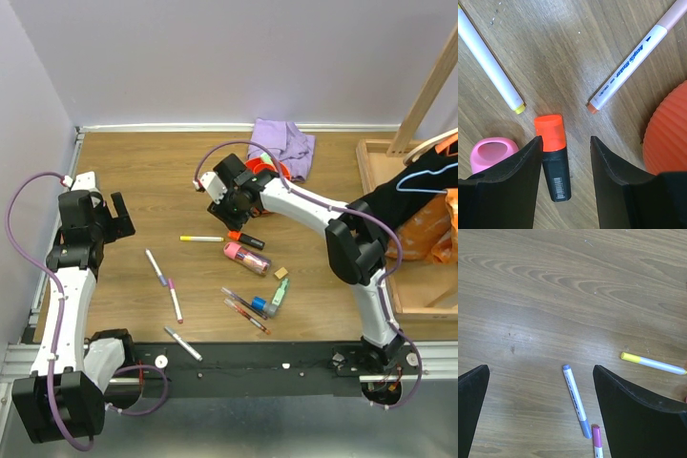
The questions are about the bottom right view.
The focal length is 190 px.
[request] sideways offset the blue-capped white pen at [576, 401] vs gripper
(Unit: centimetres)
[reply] 5.1 right
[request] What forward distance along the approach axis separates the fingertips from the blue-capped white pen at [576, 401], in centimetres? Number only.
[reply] 4.2
